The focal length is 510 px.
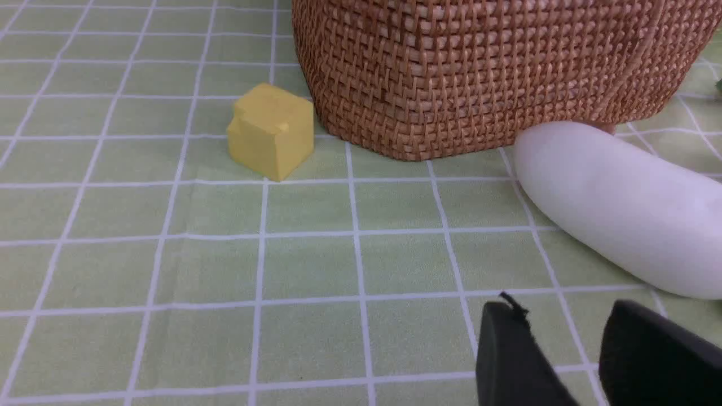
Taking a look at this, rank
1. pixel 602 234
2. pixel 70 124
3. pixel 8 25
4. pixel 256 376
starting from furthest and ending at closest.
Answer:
1. pixel 8 25
2. pixel 70 124
3. pixel 602 234
4. pixel 256 376

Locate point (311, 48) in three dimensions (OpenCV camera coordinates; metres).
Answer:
(-0.031, -0.093, 0.296)

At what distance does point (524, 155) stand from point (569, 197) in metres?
0.035

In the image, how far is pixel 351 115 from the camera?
0.942 ft

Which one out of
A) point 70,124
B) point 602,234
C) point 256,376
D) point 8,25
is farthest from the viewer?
point 8,25

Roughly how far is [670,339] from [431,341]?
132 mm

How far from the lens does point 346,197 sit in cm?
27.5

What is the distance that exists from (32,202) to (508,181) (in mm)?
251

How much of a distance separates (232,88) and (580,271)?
234 millimetres

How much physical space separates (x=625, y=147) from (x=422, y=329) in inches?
5.28

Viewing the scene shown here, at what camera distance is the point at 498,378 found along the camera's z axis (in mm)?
87

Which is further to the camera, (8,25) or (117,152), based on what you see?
(8,25)

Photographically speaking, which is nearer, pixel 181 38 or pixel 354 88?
pixel 354 88

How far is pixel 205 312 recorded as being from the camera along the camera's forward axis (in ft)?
0.722

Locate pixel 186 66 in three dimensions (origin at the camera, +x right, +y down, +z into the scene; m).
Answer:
(-0.119, -0.096, 0.342)

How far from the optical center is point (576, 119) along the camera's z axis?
318 millimetres

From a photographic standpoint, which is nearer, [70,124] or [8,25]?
[70,124]

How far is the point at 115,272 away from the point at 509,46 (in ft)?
0.709

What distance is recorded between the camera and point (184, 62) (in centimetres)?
34.5

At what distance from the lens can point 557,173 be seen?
0.257 m

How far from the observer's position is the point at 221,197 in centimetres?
26.6

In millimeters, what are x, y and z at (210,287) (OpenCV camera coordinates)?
(-69, 35, 229)

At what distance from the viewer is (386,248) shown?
25.3 cm
